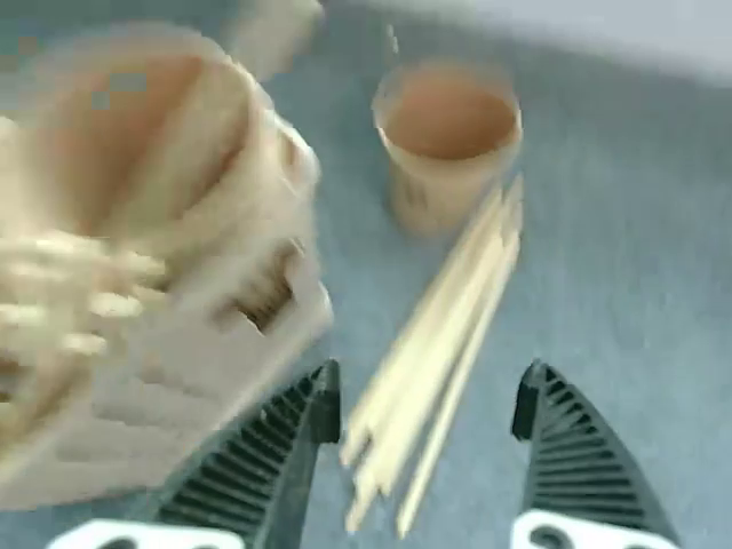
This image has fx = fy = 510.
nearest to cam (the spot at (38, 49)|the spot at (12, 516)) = spot at (12, 516)
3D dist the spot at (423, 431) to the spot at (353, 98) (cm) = 24.2
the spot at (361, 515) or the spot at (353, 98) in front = spot at (361, 515)
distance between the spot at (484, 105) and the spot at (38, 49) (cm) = 36.5
